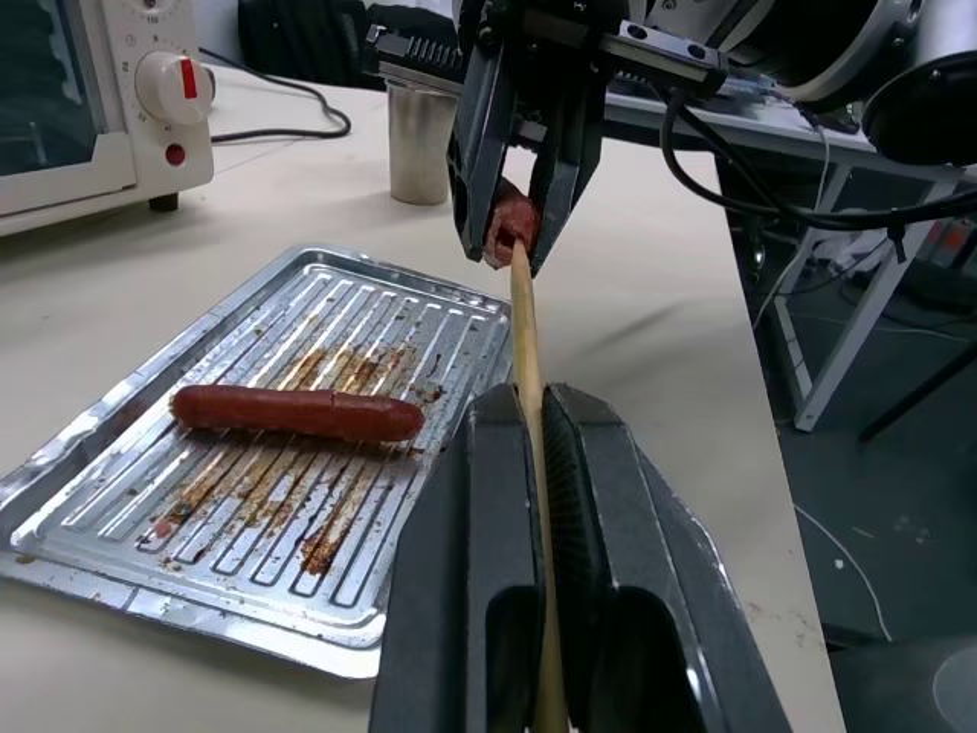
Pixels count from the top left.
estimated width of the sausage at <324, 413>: 0.6 inches.
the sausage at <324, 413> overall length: 3.7 inches.
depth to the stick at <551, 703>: 2.6 inches.
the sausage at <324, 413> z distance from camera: 8.9 inches.
